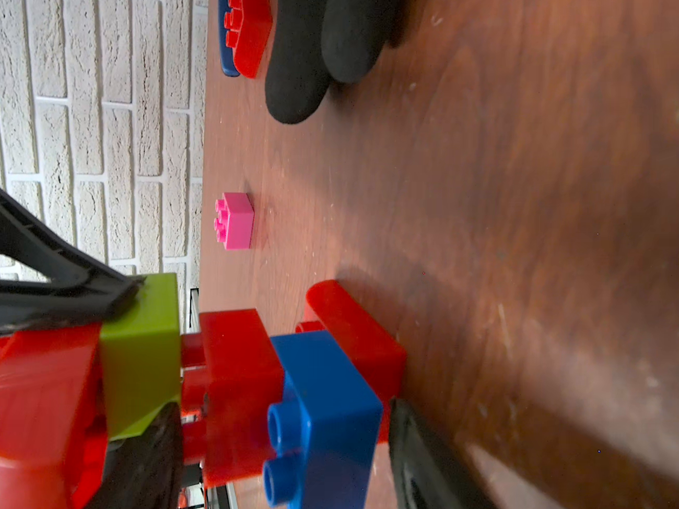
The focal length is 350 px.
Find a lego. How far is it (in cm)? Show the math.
Pixel: (233, 222)
Edge pixels: (231, 250), (235, 192)
Apparent size = sqrt((235 - 231)**2 + (250 - 192)**2) = 58 px
Real size ~ 4.3 cm
Depth = focal length * real size / apparent size = 350 * 4.3 / 58 = 25.9 cm
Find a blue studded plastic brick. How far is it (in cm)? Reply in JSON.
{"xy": [324, 424], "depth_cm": 7.8}
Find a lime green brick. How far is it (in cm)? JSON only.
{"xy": [139, 339], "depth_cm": 9.4}
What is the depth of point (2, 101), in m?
0.518
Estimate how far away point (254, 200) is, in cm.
25.8
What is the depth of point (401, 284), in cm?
10.1
